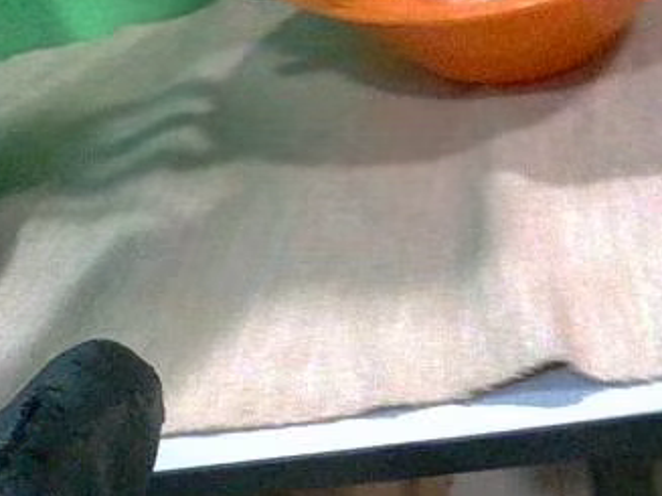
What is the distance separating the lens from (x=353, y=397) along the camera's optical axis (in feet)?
0.746

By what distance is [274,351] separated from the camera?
9.90 inches

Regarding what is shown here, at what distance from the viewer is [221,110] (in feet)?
1.267

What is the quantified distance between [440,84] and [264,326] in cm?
14.4

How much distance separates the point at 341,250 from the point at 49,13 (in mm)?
313

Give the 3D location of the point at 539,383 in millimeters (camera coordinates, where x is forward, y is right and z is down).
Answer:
(215, 55, 36)

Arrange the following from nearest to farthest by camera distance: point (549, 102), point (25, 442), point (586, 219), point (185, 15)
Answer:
point (25, 442) → point (586, 219) → point (549, 102) → point (185, 15)

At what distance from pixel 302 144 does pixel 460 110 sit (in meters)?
0.065

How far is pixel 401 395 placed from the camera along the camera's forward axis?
8.77 inches

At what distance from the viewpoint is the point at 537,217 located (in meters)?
0.265

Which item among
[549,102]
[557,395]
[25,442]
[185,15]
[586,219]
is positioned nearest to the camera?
[25,442]

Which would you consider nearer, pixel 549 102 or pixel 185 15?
pixel 549 102

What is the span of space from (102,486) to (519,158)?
0.778 feet

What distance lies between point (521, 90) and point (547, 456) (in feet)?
0.540

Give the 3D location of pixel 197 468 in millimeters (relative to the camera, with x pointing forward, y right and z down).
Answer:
(226, -37, 61)

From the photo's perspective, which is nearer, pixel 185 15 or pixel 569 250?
pixel 569 250

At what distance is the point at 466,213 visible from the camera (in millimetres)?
278

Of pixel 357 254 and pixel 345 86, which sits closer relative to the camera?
pixel 357 254

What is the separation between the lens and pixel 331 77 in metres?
0.381

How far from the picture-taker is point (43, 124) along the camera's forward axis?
0.436 metres

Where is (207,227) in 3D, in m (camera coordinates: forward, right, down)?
(0.316, -0.046, -0.007)

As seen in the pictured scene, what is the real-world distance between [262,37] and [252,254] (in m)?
0.181

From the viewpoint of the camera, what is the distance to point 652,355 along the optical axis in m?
0.208
